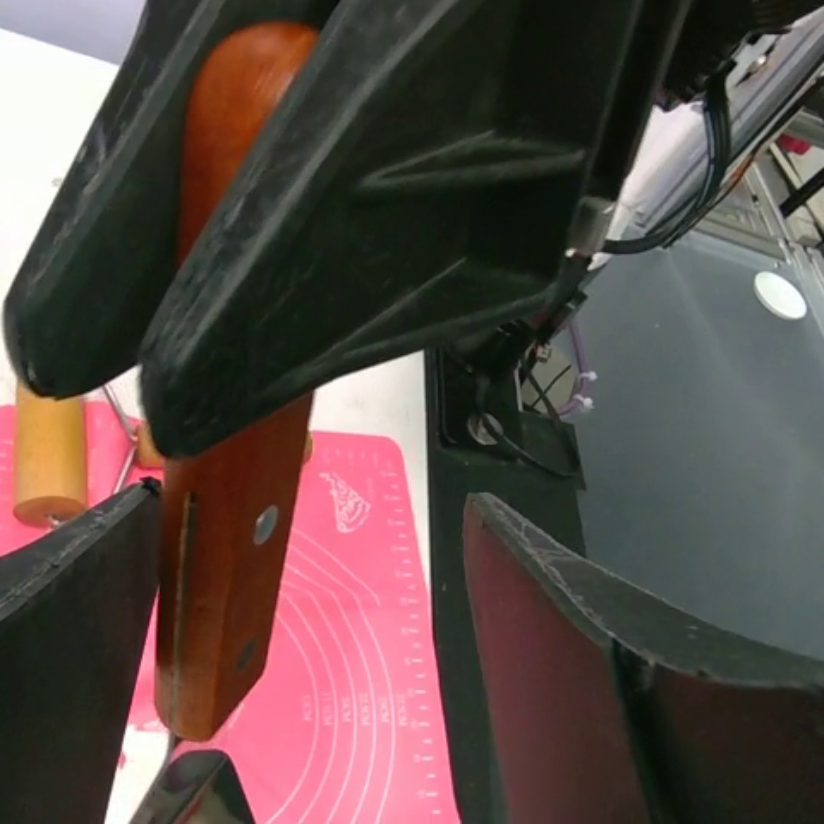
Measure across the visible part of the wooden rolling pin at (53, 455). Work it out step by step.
True span ~ 3.9 cm
Opposite edges: (14, 455), (84, 455)
Span in pixels = 84 - 14 = 70 px
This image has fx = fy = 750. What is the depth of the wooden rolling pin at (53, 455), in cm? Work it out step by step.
Distance = focal length * true span / span in pixels = 750 * 3.9 / 70 = 41.8 cm
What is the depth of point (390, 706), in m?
0.446
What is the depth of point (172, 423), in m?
0.077
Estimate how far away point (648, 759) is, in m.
0.060
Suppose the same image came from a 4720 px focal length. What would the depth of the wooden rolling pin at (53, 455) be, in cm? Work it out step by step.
Distance = focal length * true span / span in pixels = 4720 * 3.9 / 70 = 263.0 cm
